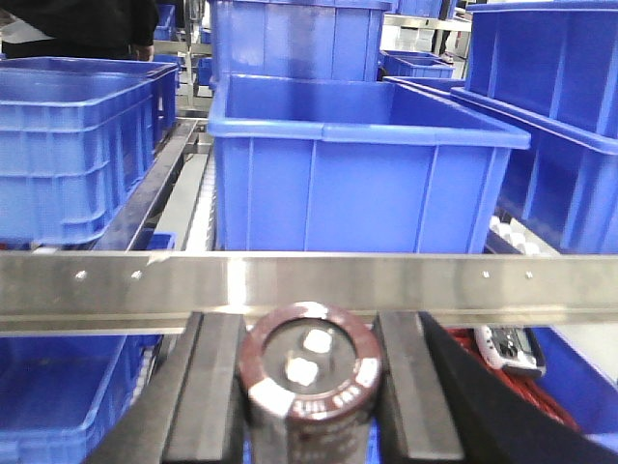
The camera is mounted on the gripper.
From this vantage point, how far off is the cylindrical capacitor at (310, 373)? Approximately 9.3 cm.
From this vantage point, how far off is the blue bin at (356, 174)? Approximately 53.0 cm.
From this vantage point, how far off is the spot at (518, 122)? Approximately 69.5 cm.
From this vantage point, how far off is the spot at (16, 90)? Approximately 89.8 cm.
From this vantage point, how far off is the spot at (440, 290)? Approximately 58.5 cm.
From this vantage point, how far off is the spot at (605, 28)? Approximately 57.3 cm.
